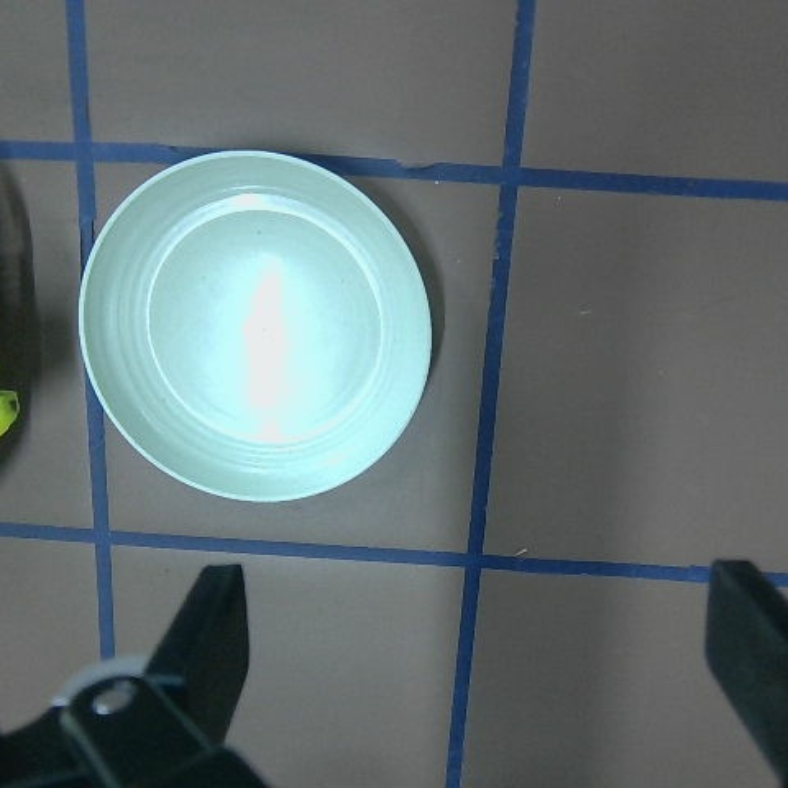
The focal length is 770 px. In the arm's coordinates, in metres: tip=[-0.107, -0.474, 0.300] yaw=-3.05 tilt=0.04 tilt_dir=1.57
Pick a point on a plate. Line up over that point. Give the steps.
Plate: pixel (255, 329)
Where the gripper would land: (453, 331)
Gap right in the image ≈ -0.116 m
Gap up in the image ≈ 0.005 m
Image right, in the arm's axes = (cos(yaw), sin(yaw)) = (cos(-3.05), sin(-3.05)) = (-0.996, -0.091)
Image up, in the arm's axes = (-sin(yaw), cos(yaw)) = (0.091, -0.996)
Move = gap right × image right + gap up × image up = -0.116 × (-0.996, -0.091) + 0.005 × (0.091, -0.996) = (0.116, 0.006) m
New position = tip + move = (-0.107, -0.474) + (0.116, 0.006) = (0.009, -0.468) m
Distance to move = √(0.116² + 0.006²) = 0.116 m
Lined up before moving (within 0.02 m)? 0.116 ≥ 0.02, so no
